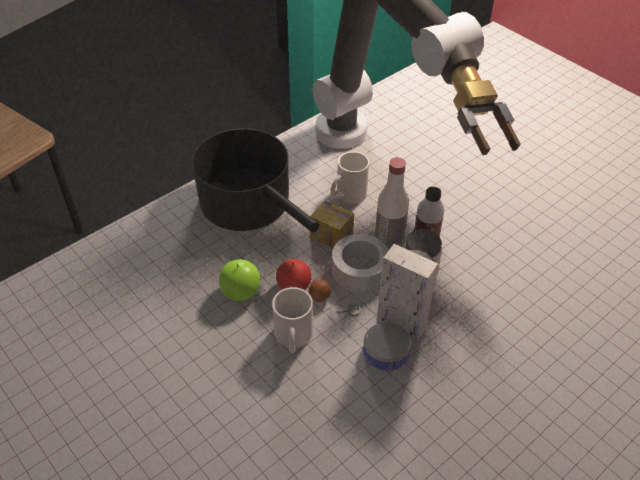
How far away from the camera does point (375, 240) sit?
1.427 m

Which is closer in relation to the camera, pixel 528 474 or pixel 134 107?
pixel 528 474

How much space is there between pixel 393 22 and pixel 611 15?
4.347ft

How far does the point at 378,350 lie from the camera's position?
1266 mm

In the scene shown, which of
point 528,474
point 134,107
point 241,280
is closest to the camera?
point 528,474

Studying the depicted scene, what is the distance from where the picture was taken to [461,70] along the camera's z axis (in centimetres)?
132.9

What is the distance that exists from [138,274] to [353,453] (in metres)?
0.560

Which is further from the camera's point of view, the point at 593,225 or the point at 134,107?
the point at 134,107

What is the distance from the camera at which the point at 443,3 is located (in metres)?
3.152

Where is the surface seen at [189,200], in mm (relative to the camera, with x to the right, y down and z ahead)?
(-284, -86, 1570)

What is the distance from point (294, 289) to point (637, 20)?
1112 mm

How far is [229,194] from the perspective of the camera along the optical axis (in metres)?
1.429

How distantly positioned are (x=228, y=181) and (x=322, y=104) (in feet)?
0.907

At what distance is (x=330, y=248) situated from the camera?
58.12 inches

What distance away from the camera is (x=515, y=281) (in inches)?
55.87

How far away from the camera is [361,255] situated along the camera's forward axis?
57.44 inches

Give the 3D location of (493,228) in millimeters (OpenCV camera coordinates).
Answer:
(365, -24, 1517)
